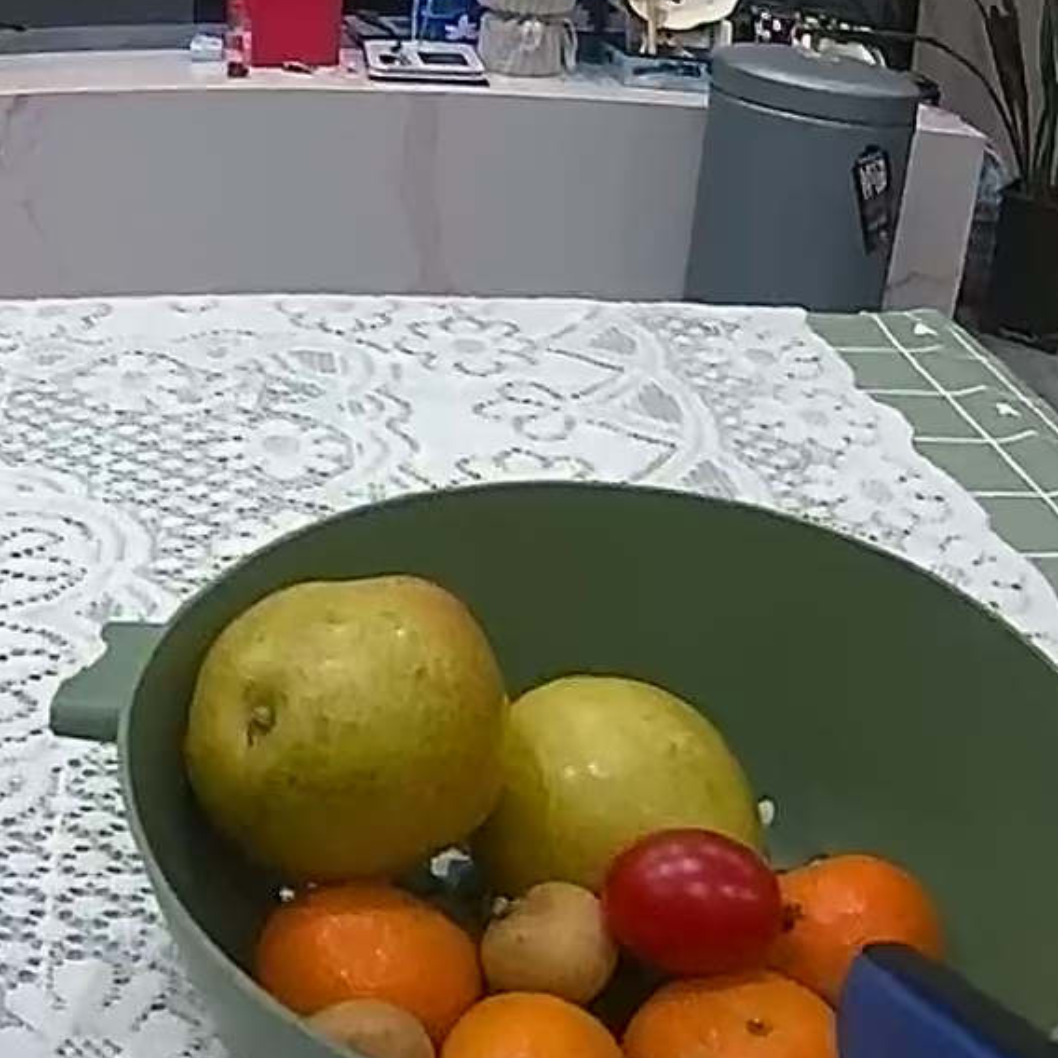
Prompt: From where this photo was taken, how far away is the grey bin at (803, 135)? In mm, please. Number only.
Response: 1434

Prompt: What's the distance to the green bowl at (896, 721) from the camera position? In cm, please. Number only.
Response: 31.6

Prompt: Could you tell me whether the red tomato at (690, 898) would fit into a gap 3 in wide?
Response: yes

